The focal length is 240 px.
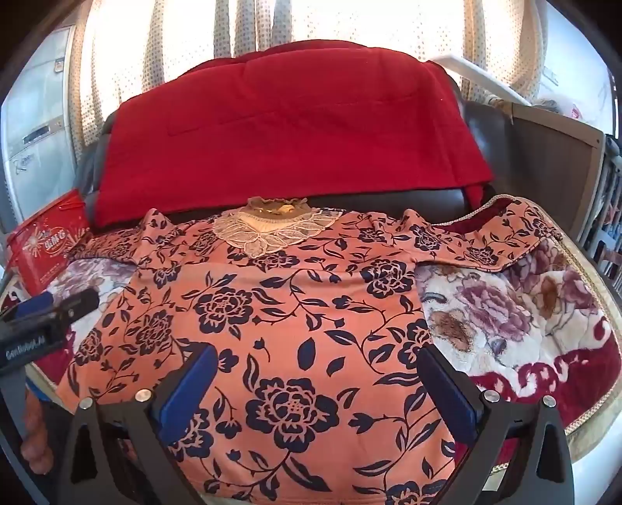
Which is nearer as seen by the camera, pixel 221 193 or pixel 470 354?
pixel 470 354

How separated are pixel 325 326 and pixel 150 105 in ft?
2.986

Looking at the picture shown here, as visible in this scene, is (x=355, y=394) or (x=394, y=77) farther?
(x=394, y=77)

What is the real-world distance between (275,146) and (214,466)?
0.603 m

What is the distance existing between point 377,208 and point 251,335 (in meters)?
0.396

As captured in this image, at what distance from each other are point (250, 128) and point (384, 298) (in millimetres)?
529

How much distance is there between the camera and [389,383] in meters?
0.193

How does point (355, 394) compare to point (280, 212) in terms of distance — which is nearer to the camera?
point (355, 394)

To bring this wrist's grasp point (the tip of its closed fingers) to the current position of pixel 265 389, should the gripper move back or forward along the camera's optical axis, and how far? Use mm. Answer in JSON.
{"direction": "forward", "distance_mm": 65}

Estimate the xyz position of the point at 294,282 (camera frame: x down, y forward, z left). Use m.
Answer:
(0.011, 0.289, 0.026)

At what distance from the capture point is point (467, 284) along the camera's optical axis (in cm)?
30.9

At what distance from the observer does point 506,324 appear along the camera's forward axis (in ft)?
0.804

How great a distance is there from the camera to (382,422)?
0.169 metres

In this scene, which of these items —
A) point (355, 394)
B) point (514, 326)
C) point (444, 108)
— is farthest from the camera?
point (444, 108)

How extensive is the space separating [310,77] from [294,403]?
2.303 feet

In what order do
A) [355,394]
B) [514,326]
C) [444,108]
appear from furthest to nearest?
[444,108]
[514,326]
[355,394]

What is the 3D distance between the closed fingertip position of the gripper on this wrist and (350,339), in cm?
11.0

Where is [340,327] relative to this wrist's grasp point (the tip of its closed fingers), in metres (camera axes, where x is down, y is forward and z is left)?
(0.019, 0.113, -0.024)

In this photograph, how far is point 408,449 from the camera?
15.1 centimetres

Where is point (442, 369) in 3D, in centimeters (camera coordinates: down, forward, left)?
(4.0, 8.3, -5.3)

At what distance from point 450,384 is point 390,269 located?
0.238m

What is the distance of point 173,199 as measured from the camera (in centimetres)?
53.5

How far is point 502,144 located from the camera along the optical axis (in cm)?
50.8

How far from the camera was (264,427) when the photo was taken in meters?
0.170

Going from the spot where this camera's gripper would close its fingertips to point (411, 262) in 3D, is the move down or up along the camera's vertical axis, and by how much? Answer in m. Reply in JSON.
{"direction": "up", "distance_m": 0.051}

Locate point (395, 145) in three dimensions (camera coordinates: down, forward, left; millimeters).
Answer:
(-303, 488, -188)

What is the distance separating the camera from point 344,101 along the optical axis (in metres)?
0.484
